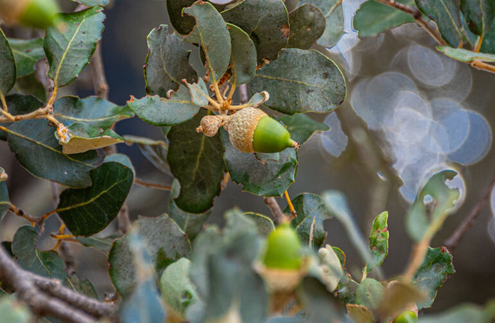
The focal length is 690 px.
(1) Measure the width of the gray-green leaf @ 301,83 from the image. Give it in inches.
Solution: From the image, the width of the gray-green leaf @ 301,83 is estimated at 0.8 in.
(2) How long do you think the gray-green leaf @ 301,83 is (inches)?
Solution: The true length of the gray-green leaf @ 301,83, not its pixel size, is 1.1 in.
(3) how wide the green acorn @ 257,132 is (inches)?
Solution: Edge to edge, the green acorn @ 257,132 spans 0.5 in.
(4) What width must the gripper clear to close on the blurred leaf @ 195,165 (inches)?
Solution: Measured across, the blurred leaf @ 195,165 comes to 0.7 in.
